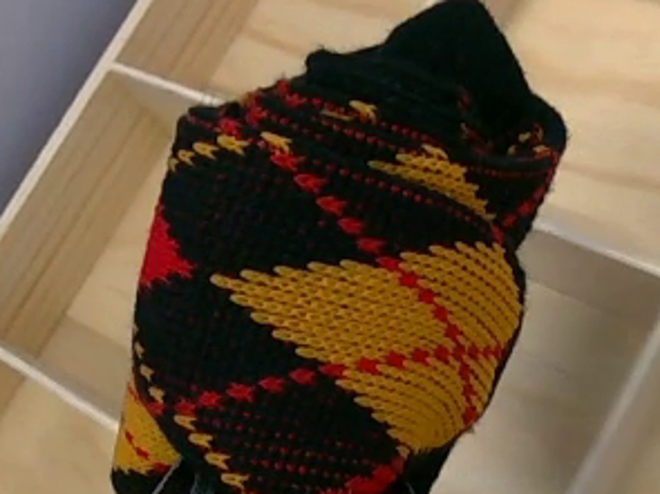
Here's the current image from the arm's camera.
Q: Tell me the distance from the camera to the point at (x=605, y=329). Roughly is fine.
A: 267 millimetres.
Q: I'd like the distance from the camera to the point at (x=553, y=419). Roughly is fine.
A: 262 millimetres.
Q: camera to the point at (x=652, y=215) distance pls
Roughly is fine.
A: 278 millimetres.
